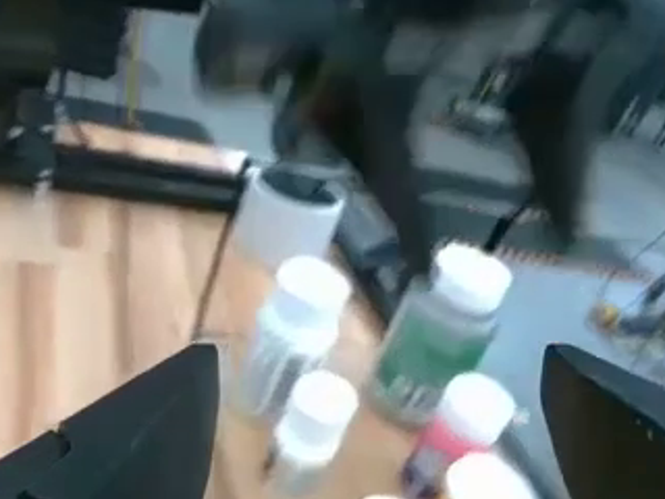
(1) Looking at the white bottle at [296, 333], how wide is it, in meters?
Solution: About 0.044 meters across.
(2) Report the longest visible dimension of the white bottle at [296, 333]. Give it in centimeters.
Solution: 10.4 centimeters end to end.
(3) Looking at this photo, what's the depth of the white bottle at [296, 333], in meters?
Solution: Estimated at 0.388 meters.
